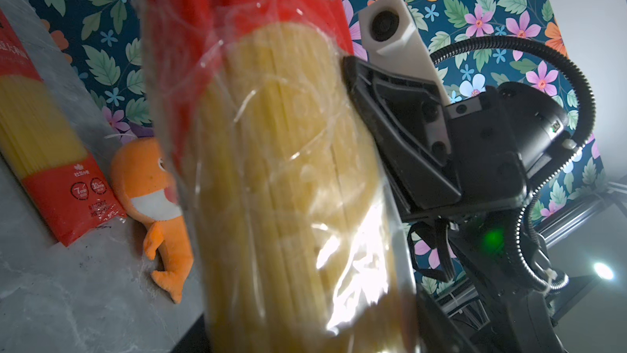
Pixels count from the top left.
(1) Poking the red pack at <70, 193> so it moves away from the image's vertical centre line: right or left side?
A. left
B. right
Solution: B.
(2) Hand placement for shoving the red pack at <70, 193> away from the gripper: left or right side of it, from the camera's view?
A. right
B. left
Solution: A.
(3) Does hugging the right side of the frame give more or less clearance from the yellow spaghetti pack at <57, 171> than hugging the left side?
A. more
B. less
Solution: A.
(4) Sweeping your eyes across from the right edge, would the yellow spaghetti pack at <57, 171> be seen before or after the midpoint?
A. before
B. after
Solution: B.
